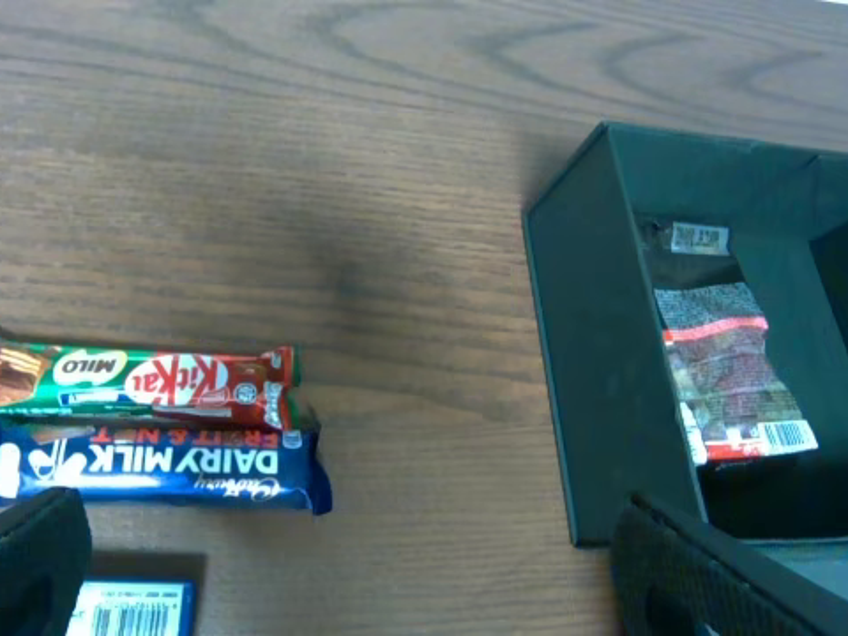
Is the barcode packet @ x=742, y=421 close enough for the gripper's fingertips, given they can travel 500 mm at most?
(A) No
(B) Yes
(B)
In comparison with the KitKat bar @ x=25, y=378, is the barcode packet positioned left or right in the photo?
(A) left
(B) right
(B)
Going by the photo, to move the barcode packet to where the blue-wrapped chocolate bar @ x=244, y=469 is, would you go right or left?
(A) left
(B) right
(A)
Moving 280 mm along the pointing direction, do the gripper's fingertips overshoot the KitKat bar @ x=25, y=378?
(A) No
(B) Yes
(B)
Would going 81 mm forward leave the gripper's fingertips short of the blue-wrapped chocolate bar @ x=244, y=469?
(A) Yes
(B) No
(A)
